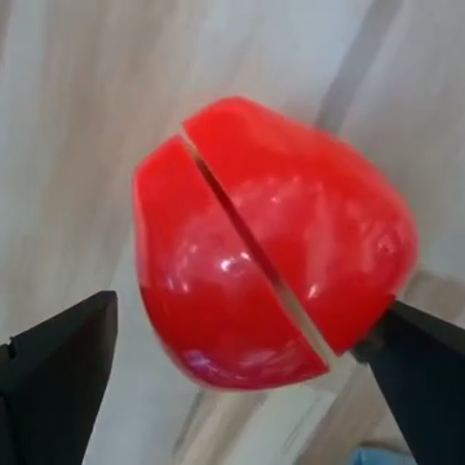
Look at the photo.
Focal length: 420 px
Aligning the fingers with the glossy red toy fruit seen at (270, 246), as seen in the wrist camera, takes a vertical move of 1 inch up.
